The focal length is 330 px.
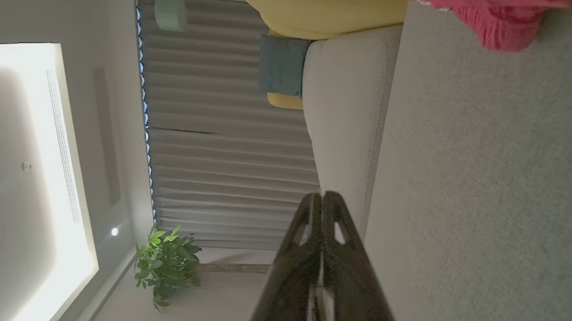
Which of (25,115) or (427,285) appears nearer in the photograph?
(427,285)

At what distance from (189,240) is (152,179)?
0.961m

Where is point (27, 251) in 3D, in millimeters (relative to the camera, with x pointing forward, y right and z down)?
(2867, -2136, 761)

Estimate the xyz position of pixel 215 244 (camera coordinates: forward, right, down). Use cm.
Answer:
(445.8, -92.5, 112.9)

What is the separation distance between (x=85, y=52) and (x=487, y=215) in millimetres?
3874

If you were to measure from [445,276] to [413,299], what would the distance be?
59 mm

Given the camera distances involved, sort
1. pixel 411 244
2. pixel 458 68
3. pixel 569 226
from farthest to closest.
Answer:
pixel 411 244 > pixel 458 68 > pixel 569 226

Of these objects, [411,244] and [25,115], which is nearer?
[411,244]

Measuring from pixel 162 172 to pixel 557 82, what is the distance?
4.333 m

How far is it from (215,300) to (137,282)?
914 mm

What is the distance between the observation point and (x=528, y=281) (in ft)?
0.476

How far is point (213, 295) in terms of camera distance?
3616mm

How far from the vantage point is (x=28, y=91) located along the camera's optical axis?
275.5cm

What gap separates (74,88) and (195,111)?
115.1 centimetres

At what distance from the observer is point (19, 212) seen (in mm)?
2762

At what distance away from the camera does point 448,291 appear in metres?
0.210

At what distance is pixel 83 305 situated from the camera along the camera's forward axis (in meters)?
3.457

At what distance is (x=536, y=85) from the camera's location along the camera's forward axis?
150 millimetres

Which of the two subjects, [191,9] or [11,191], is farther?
[191,9]

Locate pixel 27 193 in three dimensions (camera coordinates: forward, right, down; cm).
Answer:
(283.1, -208.4, 27.0)

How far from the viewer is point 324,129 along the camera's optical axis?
1017 mm

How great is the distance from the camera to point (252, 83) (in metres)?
3.759

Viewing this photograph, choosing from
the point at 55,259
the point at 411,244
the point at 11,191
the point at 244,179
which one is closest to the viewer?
the point at 411,244
